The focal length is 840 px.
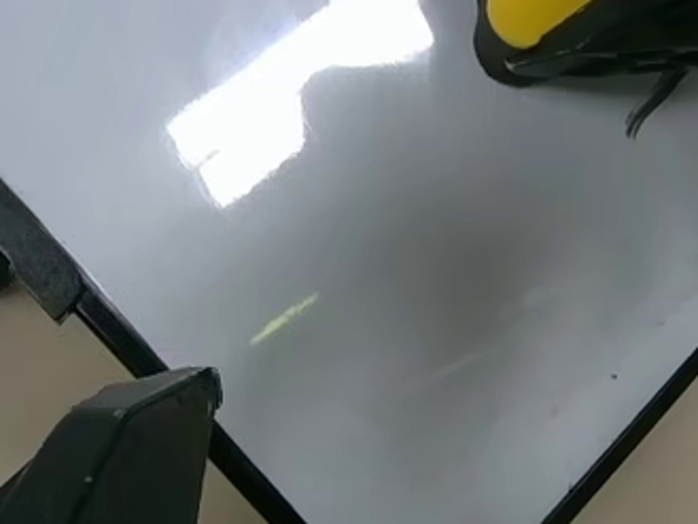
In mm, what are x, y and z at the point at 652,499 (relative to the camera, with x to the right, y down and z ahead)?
(61, 48, 160)

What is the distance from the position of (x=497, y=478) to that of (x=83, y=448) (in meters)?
0.101

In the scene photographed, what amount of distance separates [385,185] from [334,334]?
0.100ft

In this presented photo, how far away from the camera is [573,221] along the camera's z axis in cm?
17.3

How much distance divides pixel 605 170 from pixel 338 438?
8.1 cm

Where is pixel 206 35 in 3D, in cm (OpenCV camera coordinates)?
(-2.5, -4.1, 15.8)

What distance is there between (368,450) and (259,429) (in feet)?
0.066

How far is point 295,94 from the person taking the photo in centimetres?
16.1

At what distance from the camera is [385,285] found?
0.159m

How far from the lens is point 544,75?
0.562 ft

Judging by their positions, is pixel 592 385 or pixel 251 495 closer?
pixel 251 495

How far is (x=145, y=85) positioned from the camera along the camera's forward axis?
0.153 m

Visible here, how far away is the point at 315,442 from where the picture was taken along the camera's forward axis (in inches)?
5.89

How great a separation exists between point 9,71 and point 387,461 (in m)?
0.093

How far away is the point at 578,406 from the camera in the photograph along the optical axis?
0.540 ft

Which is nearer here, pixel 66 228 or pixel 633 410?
pixel 66 228

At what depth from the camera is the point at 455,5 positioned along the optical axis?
17.5cm

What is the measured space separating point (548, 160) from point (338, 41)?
0.049 m

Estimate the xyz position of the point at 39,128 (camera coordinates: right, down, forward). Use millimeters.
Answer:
(-51, -22, 147)

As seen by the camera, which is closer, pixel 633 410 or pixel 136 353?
pixel 136 353

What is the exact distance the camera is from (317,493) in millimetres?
148
